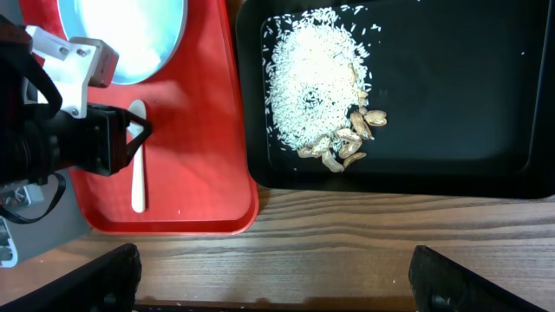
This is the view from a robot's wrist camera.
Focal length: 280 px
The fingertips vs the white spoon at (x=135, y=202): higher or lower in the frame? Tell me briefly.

The fingertips are lower in the frame.

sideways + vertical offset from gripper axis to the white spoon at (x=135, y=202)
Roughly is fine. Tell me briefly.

Move the gripper 0.20 m left and 0.16 m down.

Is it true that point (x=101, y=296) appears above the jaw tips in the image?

No.

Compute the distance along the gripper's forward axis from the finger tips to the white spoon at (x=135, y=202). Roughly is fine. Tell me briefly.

The white spoon at (x=135, y=202): 0.26 m.

